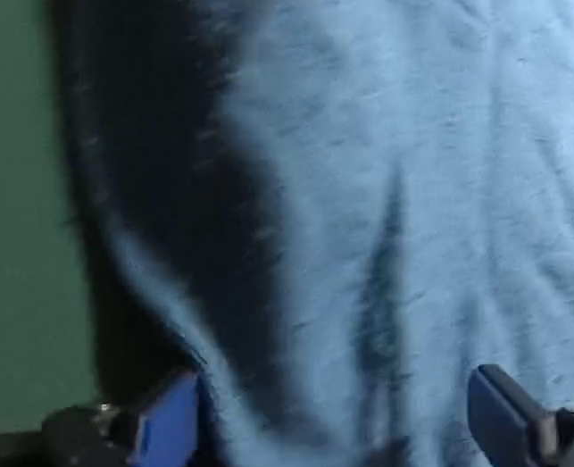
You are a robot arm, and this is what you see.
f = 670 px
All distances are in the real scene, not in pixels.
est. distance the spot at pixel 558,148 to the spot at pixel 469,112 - 5cm
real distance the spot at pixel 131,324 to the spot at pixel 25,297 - 3cm
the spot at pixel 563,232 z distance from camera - 24cm
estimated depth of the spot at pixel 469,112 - 26cm
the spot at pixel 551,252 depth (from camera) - 23cm
